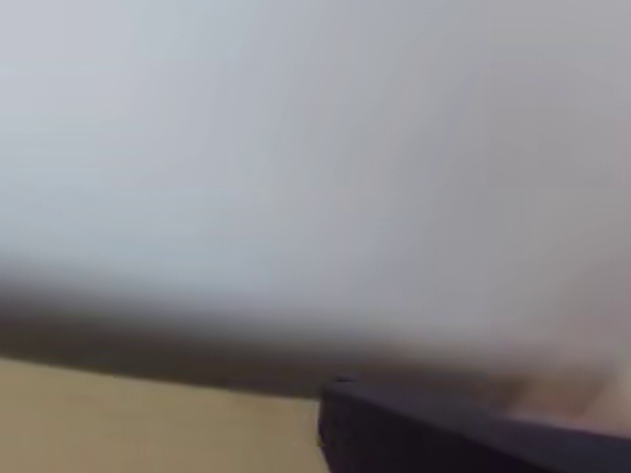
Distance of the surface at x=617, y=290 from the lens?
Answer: The surface at x=617, y=290 has a depth from the camera of 1014 millimetres.
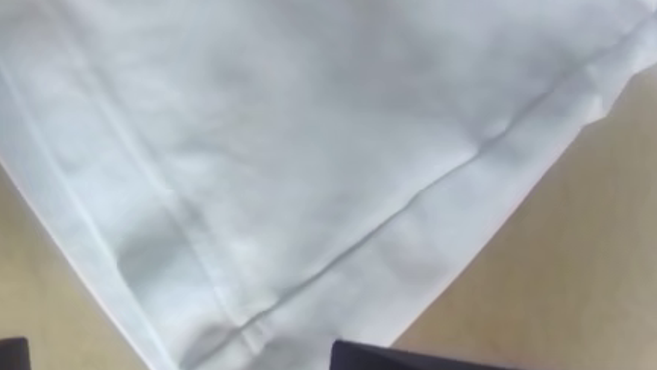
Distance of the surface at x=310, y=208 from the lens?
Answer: The surface at x=310, y=208 has a depth from the camera of 155 millimetres.
